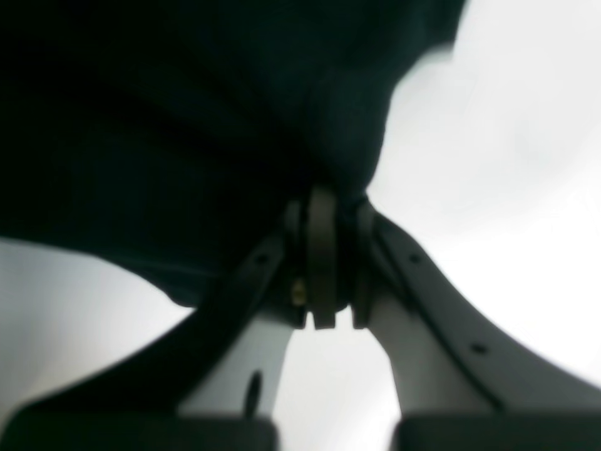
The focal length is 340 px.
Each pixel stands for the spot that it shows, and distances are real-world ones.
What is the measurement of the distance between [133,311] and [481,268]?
23.8 cm

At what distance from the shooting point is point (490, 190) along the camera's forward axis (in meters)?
0.219

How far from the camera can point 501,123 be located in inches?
8.44

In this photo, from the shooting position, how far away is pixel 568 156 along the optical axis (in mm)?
212

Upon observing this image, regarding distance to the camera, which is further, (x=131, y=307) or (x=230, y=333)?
(x=131, y=307)

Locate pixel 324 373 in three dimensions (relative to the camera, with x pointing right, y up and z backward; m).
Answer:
(0.018, -0.105, -0.243)

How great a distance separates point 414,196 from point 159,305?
0.185 m

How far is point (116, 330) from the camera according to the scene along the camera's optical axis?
0.246 metres

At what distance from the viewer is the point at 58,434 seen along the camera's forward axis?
4.2 centimetres

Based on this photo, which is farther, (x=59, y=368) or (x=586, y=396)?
(x=59, y=368)

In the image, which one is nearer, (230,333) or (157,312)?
(230,333)

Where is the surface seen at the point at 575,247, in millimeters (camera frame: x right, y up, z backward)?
(191, -15, -217)

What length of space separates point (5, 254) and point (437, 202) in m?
0.286

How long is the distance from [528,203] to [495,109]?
2.65 inches

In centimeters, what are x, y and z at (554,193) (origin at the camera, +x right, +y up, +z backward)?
(17.3, 2.2, -21.5)

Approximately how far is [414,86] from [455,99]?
2.9cm

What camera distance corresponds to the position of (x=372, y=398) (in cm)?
24.2

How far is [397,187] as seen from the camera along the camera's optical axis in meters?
0.224

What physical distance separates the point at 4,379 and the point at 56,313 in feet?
0.205

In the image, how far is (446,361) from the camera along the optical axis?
5.5 centimetres

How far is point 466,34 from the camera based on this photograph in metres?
0.211
